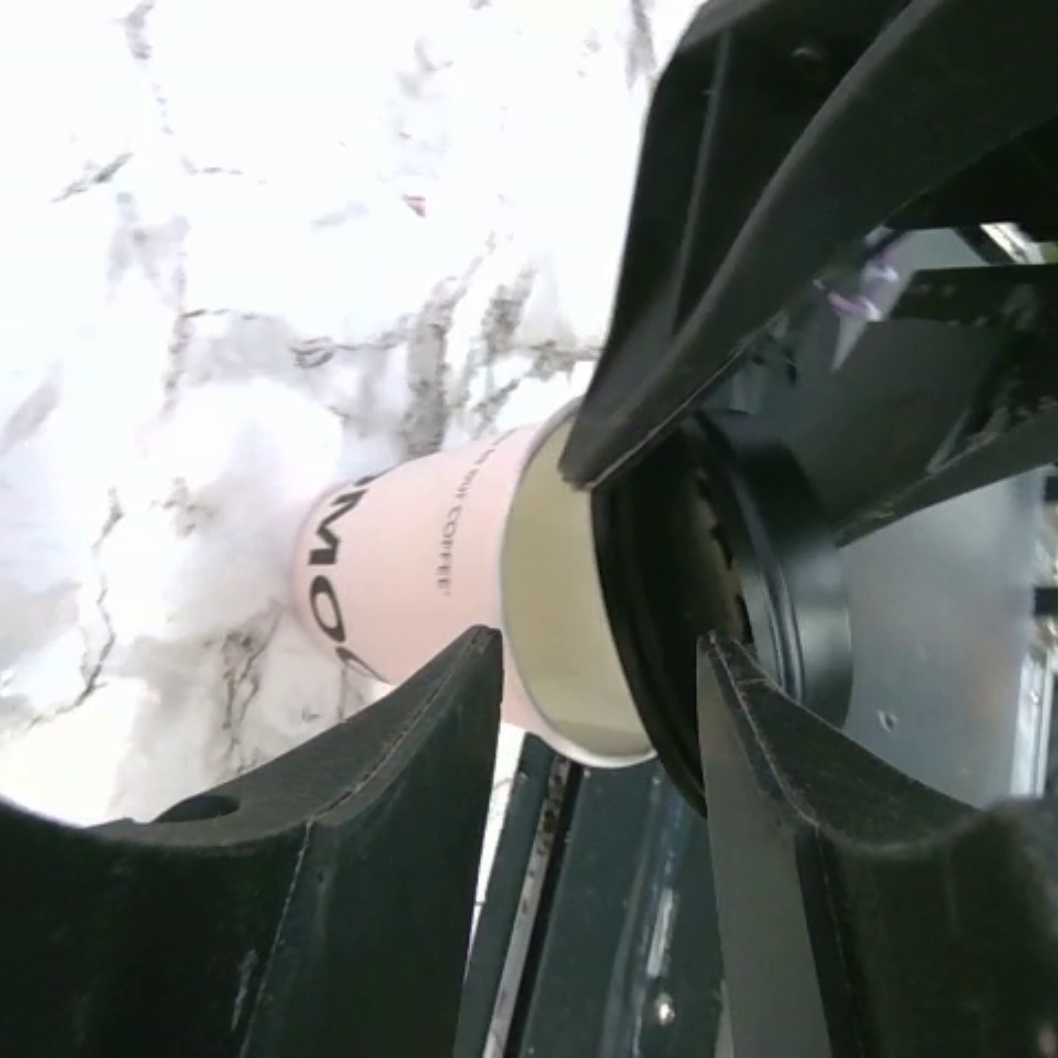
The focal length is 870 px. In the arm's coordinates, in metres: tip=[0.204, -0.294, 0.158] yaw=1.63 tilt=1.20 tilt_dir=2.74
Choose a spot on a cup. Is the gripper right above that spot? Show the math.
Cup: pixel (474, 534)
Going straight down, the gripper lands at: (236, 644)
Offset right in the image ~ 0.006 m
Offset up in the image ~ 0.024 m
Image right, in the arm's axes = (cos(yaw), sin(yaw)) = (cos(1.63), sin(1.63)) = (-0.059, 0.998)
Image up, in the arm's axes = (-sin(yaw), cos(yaw)) = (-0.998, -0.059)
Move = offset right * image right + offset up * image up = 0.006 * (-0.059, 0.998) + 0.024 * (-0.998, -0.059) = (-0.024, 0.005) m
Target = tip + move = (0.204, -0.294) + (-0.024, 0.005) = (0.180, -0.289) m
Distance to move = sqrt((-0.024)**2 + 0.005**2) = 0.025 m
Lined up (within 0.02 m)? 0.025 >= 0.02, so no
